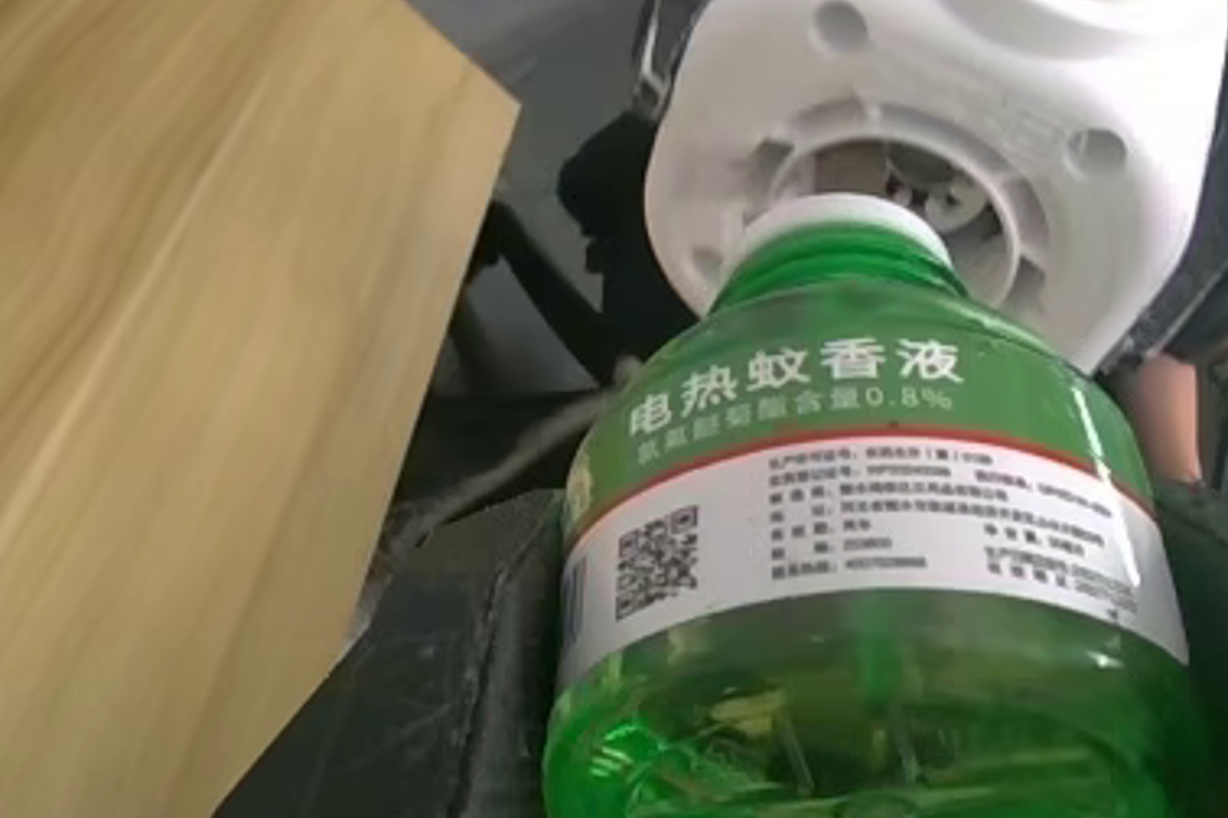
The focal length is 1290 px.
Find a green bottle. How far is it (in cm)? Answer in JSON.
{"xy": [871, 679], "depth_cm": 7.0}
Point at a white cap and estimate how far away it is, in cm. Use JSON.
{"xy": [806, 213], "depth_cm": 9.3}
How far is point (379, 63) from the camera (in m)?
0.521
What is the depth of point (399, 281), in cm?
46.8
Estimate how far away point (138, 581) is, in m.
0.337
